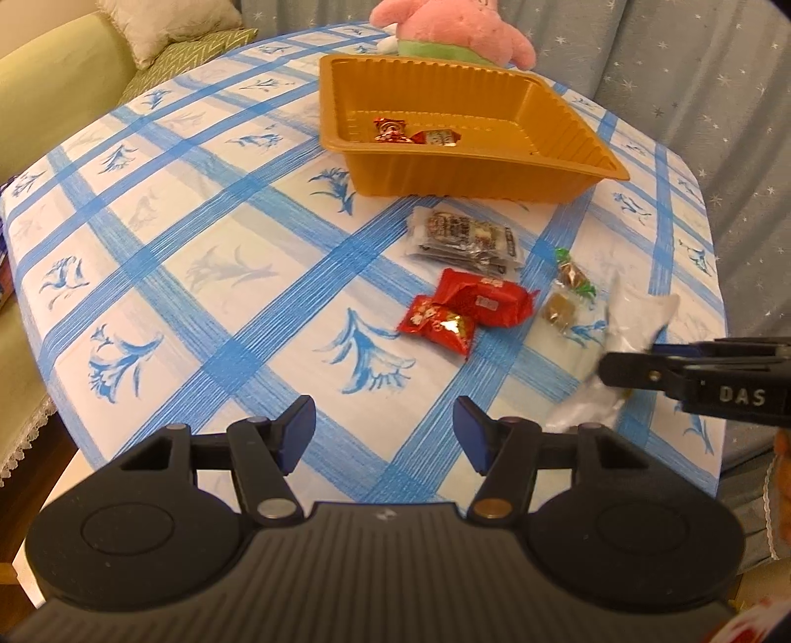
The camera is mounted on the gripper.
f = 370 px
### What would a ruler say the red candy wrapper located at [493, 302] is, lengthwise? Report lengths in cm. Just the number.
6

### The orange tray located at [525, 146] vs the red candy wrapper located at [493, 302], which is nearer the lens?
red candy wrapper

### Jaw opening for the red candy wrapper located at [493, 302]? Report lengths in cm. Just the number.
3

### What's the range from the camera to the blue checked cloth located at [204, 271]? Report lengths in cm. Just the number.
24

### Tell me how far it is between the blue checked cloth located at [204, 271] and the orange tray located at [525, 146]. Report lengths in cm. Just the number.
37

